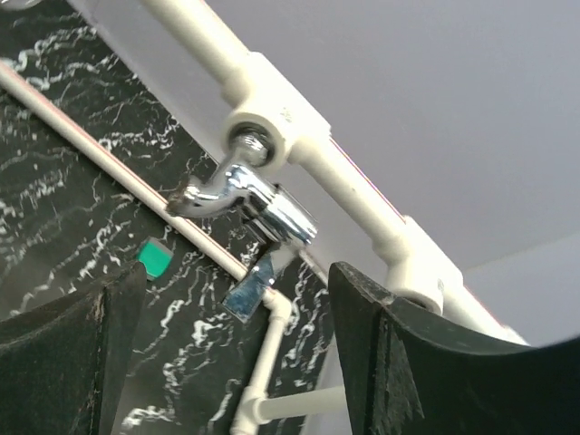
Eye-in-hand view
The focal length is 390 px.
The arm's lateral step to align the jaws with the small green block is 13 cm to the left.
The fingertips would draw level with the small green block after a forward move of 24 cm.
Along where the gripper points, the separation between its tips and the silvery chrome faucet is 4 cm.
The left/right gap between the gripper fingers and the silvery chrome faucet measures 2 cm to the right.
